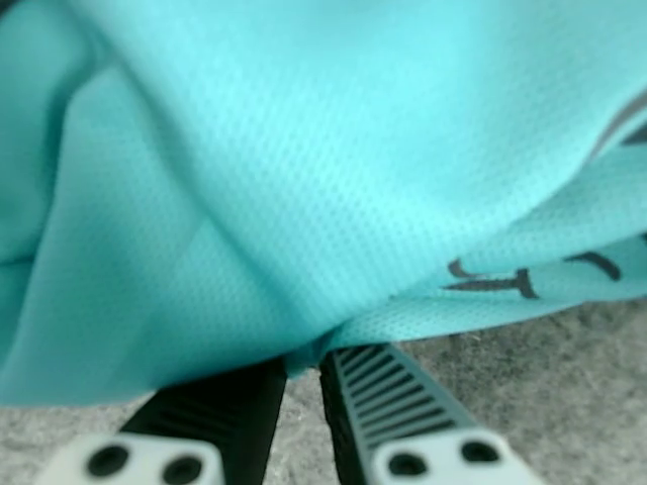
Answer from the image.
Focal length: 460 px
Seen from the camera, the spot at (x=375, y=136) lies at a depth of 72 millimeters.
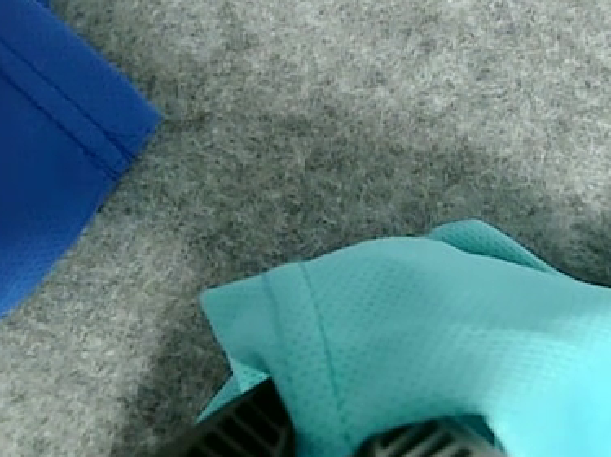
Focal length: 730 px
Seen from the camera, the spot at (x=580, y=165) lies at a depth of 180 millimeters.
